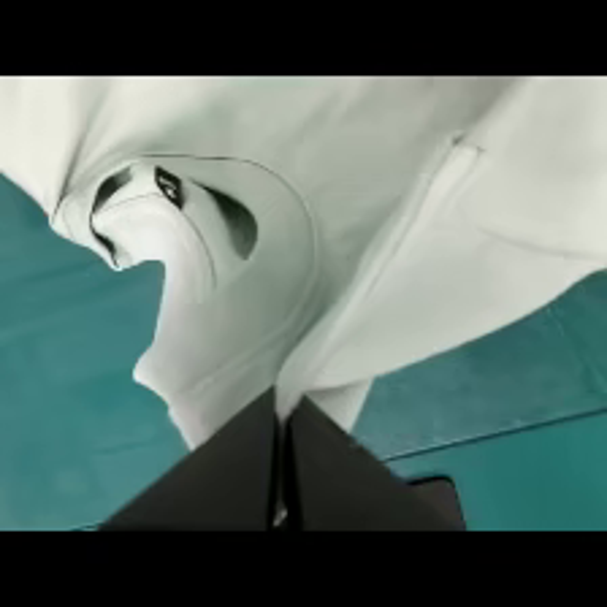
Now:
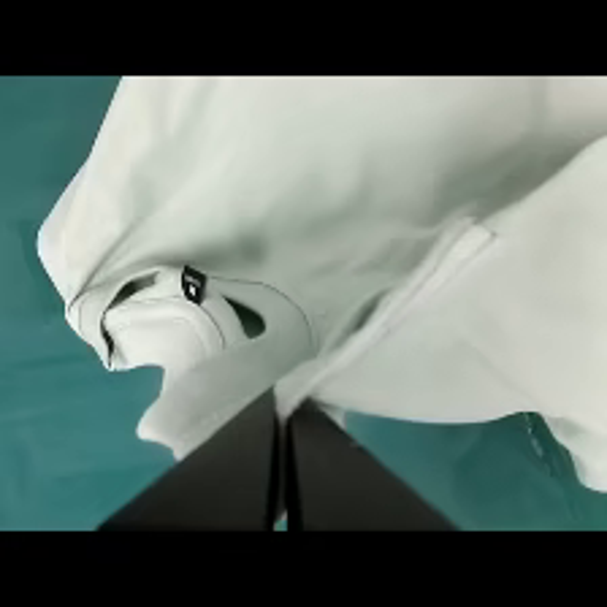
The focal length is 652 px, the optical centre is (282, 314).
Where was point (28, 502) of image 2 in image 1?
[20, 412]
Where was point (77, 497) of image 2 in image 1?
[67, 401]
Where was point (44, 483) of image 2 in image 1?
[32, 392]
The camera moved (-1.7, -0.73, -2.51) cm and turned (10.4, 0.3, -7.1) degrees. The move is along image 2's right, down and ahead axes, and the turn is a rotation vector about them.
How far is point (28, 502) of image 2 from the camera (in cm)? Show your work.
Same point in image 1: (20, 412)
Lens distortion: small
Without the rotation = (20, 412) rotated by (-10.4, -0.3, 7.1) degrees = (-13, 502)
Parallax in x = -13 − 28 = -41 px
Pixels from centre = -13 − 282 = -295 px
Depth = (focal length × move right − pixels from centre × move ahead) ÷ parallax = (652 × (-1.7) − (-295) × (-2.51)) ÷ (-41) = (-1108.4 − 740.45) ÷ (-41) = -1848.85 ÷ (-41) = 45.1 cm
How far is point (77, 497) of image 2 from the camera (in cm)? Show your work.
Same point in image 1: (67, 401)
Lens distortion: small
Without the rotation = (67, 401) rotated by (-10.4, -0.3, 7.1) degrees = (38, 497)
Parallax in x = 38 − 77 = -39 px
Pixels from centre = 38 − 282 = -244 px
Depth = (focal length × move right − pixels from centre × move ahead) ÷ parallax = (652 × (-1.7) − (-244) × (-2.51)) ÷ (-39) = (-1108.4 − 612.44) ÷ (-39) = -1720.84 ÷ (-39) = 44.1 cm
